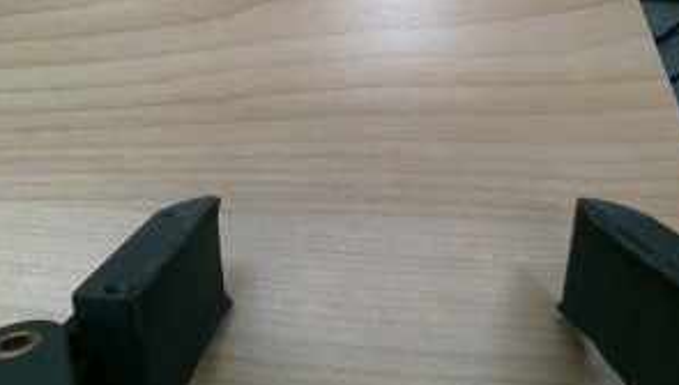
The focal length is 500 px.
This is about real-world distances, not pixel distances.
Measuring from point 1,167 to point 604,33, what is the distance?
169 mm

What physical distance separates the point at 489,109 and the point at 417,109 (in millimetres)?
19

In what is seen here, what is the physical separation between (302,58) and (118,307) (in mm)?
97

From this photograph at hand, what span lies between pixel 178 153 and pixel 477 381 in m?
0.087

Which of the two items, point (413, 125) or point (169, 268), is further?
point (413, 125)

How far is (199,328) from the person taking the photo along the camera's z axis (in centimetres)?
8.0

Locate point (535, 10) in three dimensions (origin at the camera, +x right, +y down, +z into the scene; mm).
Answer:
(61, -56, 154)

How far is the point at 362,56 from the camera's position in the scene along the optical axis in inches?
5.61

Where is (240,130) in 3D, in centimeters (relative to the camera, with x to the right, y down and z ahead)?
(-2.5, -1.6, 12.9)

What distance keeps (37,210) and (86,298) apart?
6.7cm

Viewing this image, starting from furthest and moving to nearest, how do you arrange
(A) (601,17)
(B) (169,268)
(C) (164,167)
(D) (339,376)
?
(A) (601,17) > (C) (164,167) > (D) (339,376) > (B) (169,268)

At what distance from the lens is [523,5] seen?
0.506ft

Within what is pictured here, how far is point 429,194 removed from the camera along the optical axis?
12.0 centimetres

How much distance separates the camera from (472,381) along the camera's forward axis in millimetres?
99

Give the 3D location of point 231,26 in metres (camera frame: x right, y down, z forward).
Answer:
(-0.031, -0.048, 0.147)

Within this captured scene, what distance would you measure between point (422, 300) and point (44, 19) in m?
0.133

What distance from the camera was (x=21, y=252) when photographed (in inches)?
4.36

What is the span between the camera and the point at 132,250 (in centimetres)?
7.2

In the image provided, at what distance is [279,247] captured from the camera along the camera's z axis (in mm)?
113

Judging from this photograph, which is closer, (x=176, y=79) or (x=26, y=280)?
(x=26, y=280)

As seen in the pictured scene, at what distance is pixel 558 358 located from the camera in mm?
101

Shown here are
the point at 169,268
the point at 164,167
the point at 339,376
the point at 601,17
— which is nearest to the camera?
the point at 169,268

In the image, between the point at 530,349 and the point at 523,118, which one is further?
the point at 523,118
